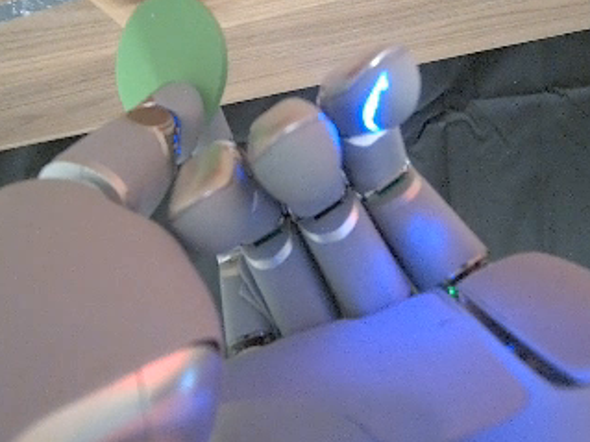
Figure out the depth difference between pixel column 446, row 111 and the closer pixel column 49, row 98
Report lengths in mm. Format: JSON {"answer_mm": 81}
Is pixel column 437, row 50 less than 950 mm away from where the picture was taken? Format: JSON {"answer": true}
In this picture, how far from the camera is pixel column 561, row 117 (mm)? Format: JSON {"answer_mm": 505}
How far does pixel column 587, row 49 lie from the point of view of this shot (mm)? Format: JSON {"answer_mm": 502}
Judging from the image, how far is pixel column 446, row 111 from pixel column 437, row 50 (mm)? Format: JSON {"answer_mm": 70}
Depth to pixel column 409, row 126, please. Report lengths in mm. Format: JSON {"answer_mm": 519}
